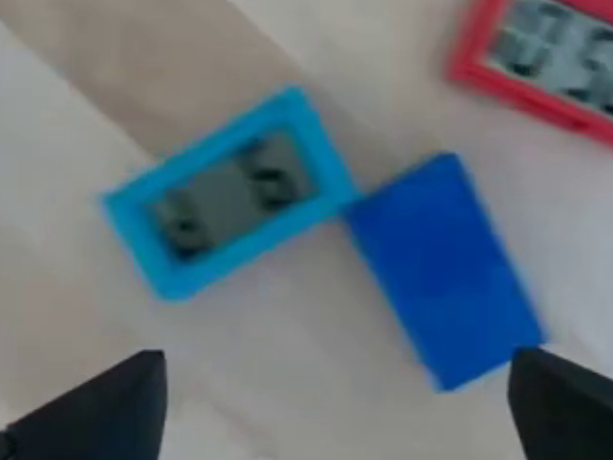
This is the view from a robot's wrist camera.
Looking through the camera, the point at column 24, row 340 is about 196 mm away.
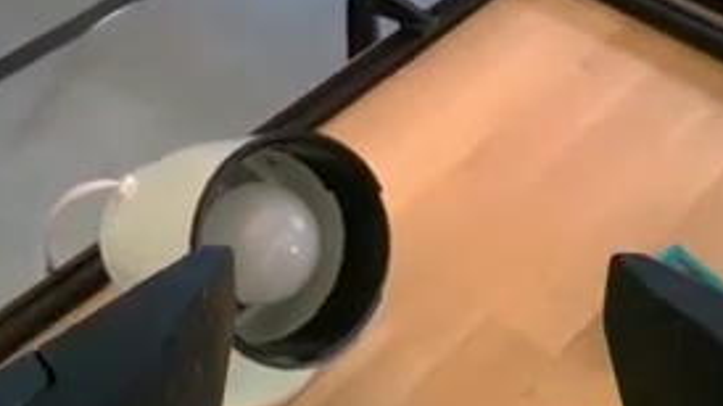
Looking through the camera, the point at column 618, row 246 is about 581 mm away.
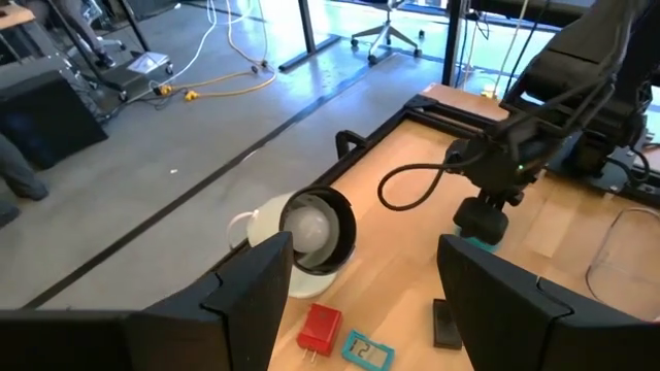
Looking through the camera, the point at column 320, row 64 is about 2984 mm away.
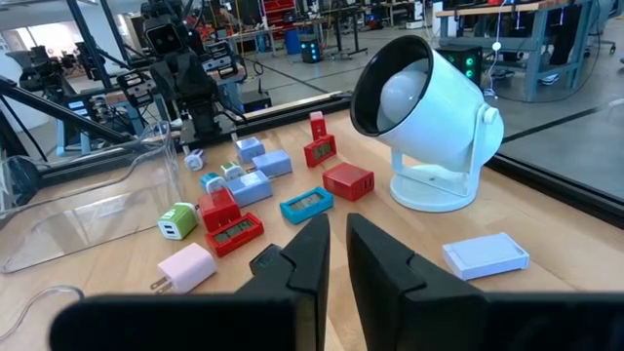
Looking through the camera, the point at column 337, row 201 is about 426 mm away.
